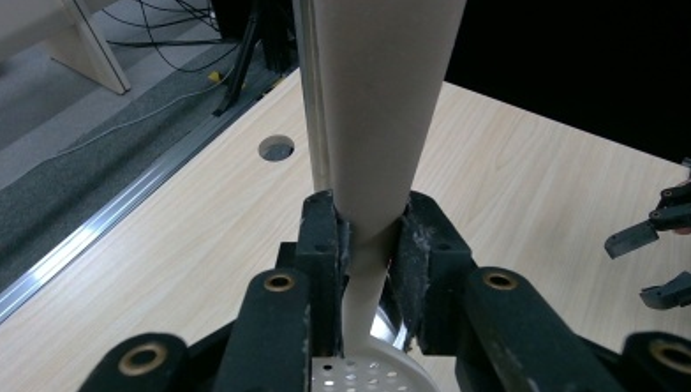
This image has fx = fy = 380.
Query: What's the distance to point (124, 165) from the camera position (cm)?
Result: 129.2 cm
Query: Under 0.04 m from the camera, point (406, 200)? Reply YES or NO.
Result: NO
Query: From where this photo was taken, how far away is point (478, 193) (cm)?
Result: 48.3 cm
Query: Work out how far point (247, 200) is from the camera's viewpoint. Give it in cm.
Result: 46.6 cm
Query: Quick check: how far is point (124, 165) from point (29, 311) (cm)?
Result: 104.3 cm
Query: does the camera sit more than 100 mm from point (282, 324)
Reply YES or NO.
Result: NO
